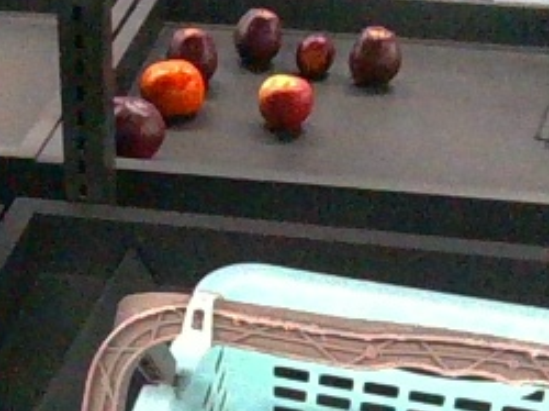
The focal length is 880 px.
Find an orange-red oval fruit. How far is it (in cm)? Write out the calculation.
Location: (172, 82)
Edges: (141, 90), (203, 90)
Apparent size = 203 - 141 = 62 px
Real size ≈ 8.4 cm
Depth = focal length × real size / apparent size = 880 × 8.4 / 62 = 119.2 cm
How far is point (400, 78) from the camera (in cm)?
141.2
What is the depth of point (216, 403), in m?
0.497
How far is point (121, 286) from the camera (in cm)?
82.9
